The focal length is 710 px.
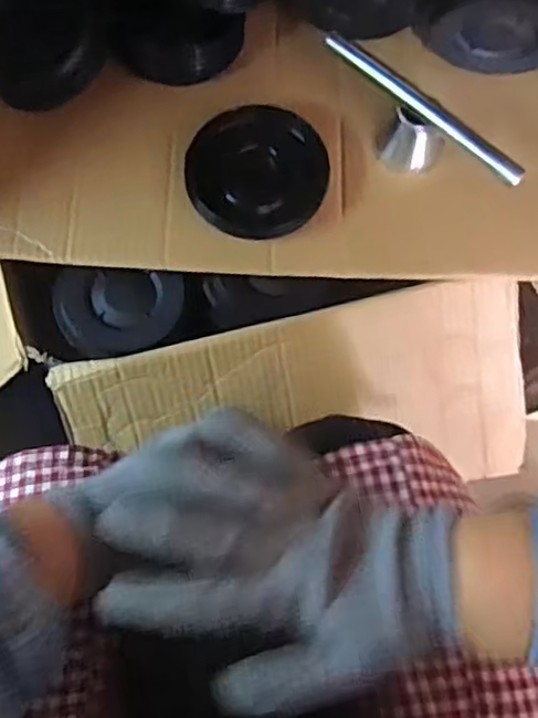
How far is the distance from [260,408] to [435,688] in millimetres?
279

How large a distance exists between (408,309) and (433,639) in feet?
1.147

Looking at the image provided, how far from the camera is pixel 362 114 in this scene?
65.1cm

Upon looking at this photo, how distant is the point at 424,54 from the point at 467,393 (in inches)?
12.86

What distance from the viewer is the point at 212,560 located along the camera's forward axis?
1.024 feet

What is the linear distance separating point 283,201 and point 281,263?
58 millimetres

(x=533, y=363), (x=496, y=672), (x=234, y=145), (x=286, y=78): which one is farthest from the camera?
(x=533, y=363)

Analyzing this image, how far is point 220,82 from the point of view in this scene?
2.150 feet

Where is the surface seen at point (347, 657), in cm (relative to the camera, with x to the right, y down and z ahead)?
(3.4, 13.1, 32.1)

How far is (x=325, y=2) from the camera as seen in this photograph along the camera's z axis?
632 millimetres

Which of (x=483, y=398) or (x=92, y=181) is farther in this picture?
(x=483, y=398)

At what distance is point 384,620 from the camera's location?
0.323 m

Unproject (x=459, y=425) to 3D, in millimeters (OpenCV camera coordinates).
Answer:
(175, 61, 678)

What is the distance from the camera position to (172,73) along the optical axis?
644 mm

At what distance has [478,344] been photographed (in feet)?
2.138

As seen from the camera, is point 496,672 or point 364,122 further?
point 364,122

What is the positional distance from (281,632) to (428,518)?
88 mm

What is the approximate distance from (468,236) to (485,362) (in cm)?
11.7

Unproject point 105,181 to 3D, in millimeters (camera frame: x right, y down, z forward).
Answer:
(-146, -158, 612)

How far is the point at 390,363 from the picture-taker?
0.634 m

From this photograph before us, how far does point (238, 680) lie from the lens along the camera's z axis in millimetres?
316

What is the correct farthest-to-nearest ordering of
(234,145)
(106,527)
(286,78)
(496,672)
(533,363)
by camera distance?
(533,363)
(286,78)
(234,145)
(496,672)
(106,527)

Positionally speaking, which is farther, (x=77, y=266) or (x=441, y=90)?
(x=441, y=90)
